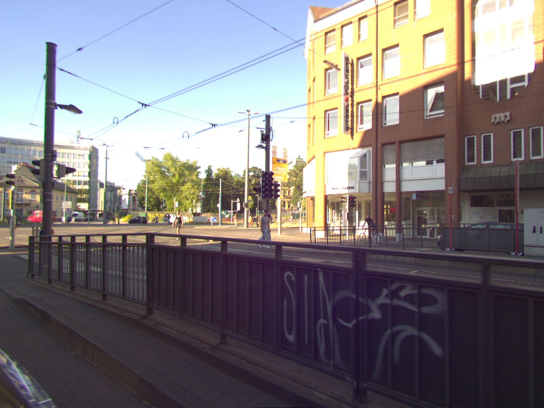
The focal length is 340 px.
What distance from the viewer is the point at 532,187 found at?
1729cm

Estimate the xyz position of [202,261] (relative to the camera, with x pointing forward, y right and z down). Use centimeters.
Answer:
(1174, -237, 193)

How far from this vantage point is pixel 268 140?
17122 millimetres

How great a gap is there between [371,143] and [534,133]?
956 cm

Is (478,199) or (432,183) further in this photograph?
(478,199)

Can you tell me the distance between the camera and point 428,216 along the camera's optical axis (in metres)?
26.9

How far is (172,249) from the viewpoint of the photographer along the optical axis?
1690 cm

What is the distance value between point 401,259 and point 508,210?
14628 millimetres

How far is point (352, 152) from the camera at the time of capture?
24996mm

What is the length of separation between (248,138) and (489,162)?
2752 centimetres

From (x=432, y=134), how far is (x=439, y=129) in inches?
19.4

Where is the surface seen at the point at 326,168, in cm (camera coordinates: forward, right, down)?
(2654, 433, -268)

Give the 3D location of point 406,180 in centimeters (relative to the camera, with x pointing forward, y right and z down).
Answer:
(2213, 895, -154)

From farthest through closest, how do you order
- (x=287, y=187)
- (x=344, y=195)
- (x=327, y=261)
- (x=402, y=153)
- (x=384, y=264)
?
(x=287, y=187) → (x=344, y=195) → (x=402, y=153) → (x=327, y=261) → (x=384, y=264)

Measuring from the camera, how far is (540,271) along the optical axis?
8.10 metres

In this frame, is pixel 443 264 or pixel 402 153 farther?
pixel 402 153

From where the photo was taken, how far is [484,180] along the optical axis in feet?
61.7

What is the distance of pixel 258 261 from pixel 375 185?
46.4 ft

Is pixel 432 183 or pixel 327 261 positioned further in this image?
pixel 432 183

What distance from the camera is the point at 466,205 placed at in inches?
872

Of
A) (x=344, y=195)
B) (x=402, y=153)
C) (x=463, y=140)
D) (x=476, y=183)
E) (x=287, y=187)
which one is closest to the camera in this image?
(x=476, y=183)

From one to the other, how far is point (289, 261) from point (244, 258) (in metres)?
1.89

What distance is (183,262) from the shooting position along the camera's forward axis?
38.2 feet
